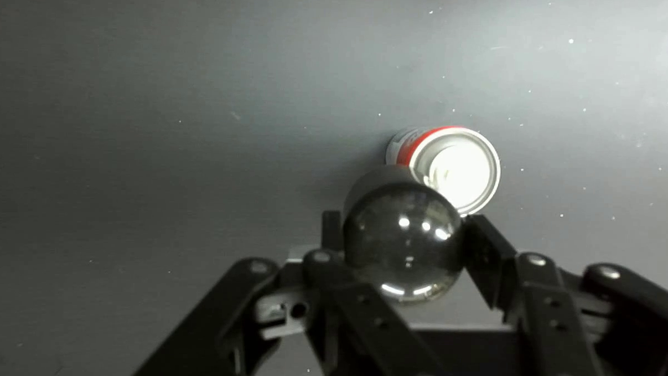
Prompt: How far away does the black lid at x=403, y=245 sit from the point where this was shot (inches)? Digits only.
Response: 6.0

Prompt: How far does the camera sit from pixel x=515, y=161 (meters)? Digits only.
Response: 0.365

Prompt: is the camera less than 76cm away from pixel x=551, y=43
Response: yes

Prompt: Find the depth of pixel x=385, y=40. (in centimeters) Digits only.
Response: 35.3

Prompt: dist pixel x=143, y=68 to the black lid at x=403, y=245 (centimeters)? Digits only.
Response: 31.8

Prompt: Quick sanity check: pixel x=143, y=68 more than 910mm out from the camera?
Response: no

